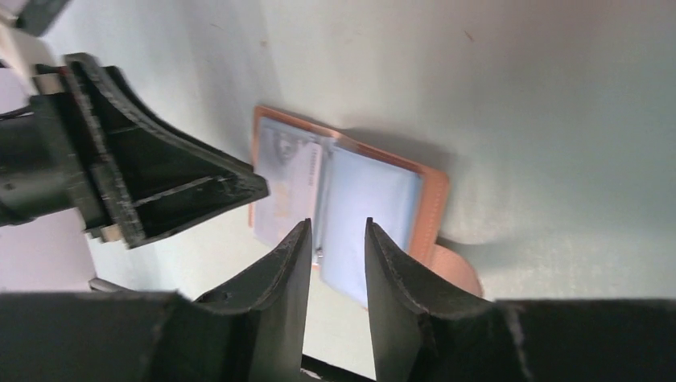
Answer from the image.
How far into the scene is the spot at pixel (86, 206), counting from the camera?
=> around 18 cm
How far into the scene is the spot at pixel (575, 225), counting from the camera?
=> around 15 cm
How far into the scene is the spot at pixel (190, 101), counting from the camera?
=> around 32 cm
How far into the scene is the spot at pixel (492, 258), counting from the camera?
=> around 18 cm
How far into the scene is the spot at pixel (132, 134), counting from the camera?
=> around 19 cm
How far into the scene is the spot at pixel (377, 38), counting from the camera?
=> around 19 cm
